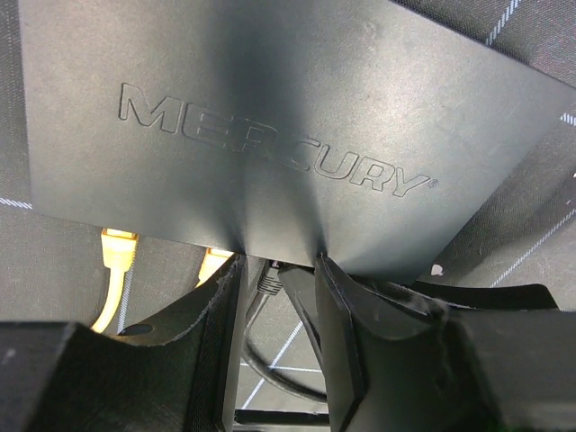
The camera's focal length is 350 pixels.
Let me know the depth of the spot at (x=463, y=261). Measure in cm.
19.9 cm.
Quick one: depth of the spot at (x=337, y=191)? Measure in cm.
12.8 cm.
What depth would a depth sensor at the camera report for the spot at (x=487, y=184)? Measure in cm.
13.2 cm.
